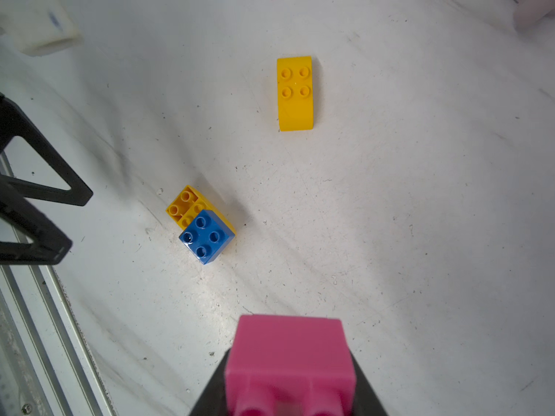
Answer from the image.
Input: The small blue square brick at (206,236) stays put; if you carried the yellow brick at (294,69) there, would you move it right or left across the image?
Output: Left.
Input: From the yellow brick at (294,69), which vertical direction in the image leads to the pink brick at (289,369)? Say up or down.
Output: Down.
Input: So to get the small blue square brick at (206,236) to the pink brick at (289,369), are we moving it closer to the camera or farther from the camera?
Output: Closer.
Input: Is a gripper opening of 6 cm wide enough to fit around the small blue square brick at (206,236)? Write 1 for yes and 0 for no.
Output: 1
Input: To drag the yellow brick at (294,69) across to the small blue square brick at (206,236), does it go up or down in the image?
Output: Down.
